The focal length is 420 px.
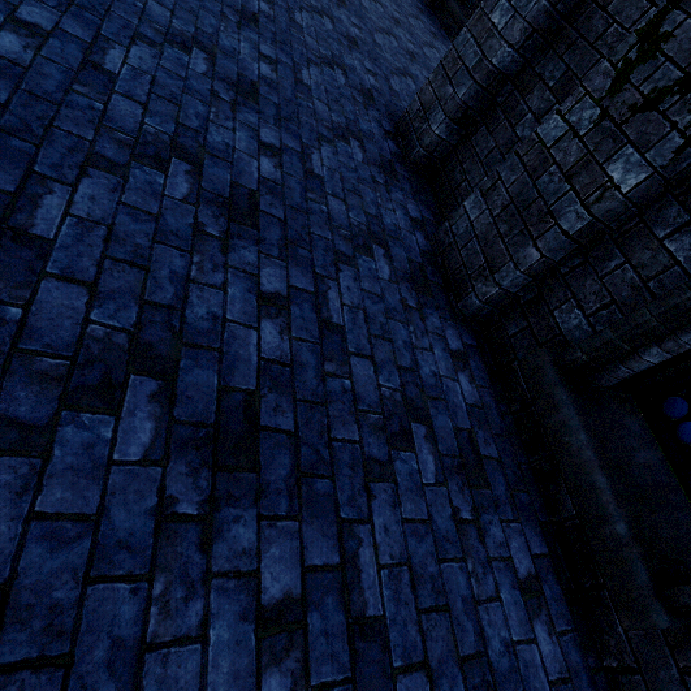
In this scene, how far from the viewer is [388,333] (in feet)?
9.08

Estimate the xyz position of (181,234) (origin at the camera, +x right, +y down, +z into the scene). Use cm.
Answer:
(-87, -59, 221)

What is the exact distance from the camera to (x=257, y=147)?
3060 millimetres

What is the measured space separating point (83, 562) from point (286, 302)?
1509mm

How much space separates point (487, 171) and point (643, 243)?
172 centimetres

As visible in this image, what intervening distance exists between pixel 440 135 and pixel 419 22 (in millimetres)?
7502

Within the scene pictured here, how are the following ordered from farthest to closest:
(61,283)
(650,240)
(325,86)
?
(325,86) > (650,240) > (61,283)

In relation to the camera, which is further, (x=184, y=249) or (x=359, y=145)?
(x=359, y=145)

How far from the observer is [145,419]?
5.30 feet

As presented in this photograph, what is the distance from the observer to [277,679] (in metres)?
1.41

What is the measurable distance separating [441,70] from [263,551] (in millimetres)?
4778

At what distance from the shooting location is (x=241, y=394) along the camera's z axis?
1.91m

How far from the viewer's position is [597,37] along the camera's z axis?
3202 millimetres

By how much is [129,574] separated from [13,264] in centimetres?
126

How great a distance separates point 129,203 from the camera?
2128mm

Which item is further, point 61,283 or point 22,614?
point 61,283

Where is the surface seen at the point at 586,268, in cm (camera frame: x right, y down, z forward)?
(165, -53, 286)

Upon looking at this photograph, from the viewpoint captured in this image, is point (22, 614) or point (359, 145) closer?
point (22, 614)

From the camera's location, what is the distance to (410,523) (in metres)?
2.06

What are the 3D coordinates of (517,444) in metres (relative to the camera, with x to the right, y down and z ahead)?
(1.20, 0.70, 2.93)

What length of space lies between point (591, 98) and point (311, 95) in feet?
8.19

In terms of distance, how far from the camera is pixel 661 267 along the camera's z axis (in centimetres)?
247

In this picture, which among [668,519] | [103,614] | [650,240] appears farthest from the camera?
[650,240]
